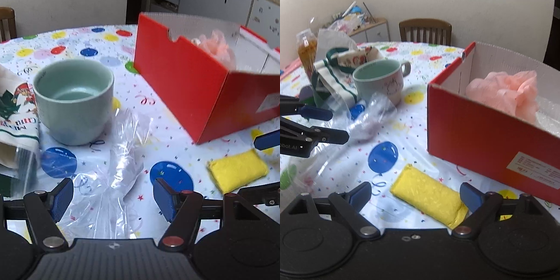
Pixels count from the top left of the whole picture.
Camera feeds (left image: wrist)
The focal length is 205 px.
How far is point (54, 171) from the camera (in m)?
0.206
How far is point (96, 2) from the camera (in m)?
1.064
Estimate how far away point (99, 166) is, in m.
0.215
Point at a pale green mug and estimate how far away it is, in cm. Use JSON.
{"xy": [73, 104], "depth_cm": 17.9}
